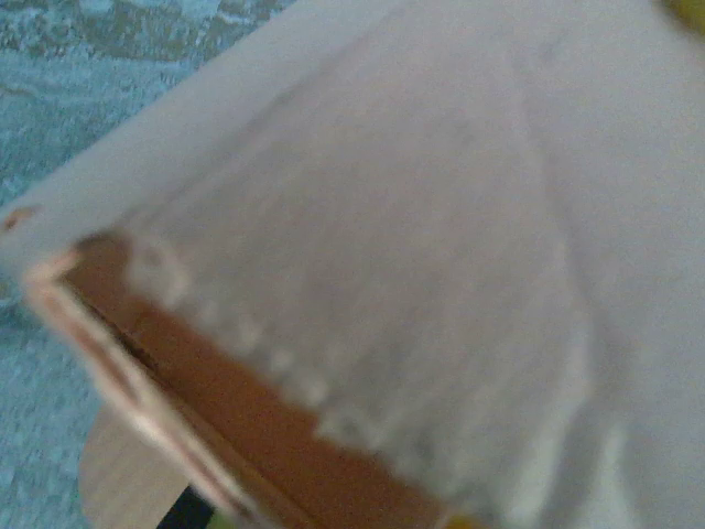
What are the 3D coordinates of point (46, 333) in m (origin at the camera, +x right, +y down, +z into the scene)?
(-0.081, 0.018, 0.111)

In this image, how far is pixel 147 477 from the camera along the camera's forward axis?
0.327ft

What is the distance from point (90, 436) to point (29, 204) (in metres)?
0.07

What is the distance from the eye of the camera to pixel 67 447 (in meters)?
0.10

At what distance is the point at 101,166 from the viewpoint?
0.421ft

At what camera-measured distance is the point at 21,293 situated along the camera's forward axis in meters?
0.11

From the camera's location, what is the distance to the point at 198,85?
149 millimetres

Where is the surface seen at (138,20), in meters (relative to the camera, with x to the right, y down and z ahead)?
(-0.078, -0.087, 0.152)

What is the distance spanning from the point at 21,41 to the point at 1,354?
0.10 metres

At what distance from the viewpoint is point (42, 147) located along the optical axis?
12.7 cm

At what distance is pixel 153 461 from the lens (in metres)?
0.10

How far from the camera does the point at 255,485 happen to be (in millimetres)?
62

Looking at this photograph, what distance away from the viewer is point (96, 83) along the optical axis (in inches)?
5.47

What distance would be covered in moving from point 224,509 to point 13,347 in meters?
0.09

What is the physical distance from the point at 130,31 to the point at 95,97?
31mm

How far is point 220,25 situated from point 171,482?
154mm

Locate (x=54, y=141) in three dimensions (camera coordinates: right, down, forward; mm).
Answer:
(-91, -37, 129)
